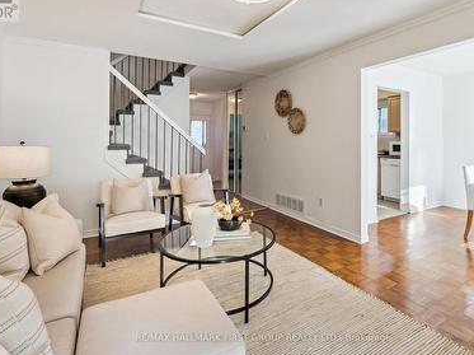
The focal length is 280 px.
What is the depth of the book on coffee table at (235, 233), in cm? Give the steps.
Endpoints: (215, 235), (251, 231)
Real span ~ 28.9 cm
Span in the image = sqrt((251 - 215)**2 + (235 - 231)**2) = 36 px
Distance = focal length * real span / span in the image = 280 * 28.9 / 36 = 224.8 cm
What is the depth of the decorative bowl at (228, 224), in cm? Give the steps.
Endpoints: (218, 224), (242, 223)
Real span ~ 19.7 cm
Span in the image = sqrt((242 - 218)**2 + (224 - 223)**2) = 24 px
Distance = focal length * real span / span in the image = 280 * 19.7 / 24 = 229.8 cm
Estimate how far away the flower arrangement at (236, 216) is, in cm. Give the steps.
Endpoints: (217, 220), (253, 211)
Real span ~ 30.4 cm
Span in the image = sqrt((253 - 217)**2 + (220 - 211)**2) = 37 px
Distance = focal length * real span / span in the image = 280 * 30.4 / 37 = 230.1 cm
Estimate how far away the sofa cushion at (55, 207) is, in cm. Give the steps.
Endpoints: (32, 207), (73, 218)
Real span ~ 31.3 cm
Span in the image = sqrt((73 - 32)**2 + (218 - 207)**2) = 42 px
Distance = focal length * real span / span in the image = 280 * 31.3 / 42 = 208.7 cm
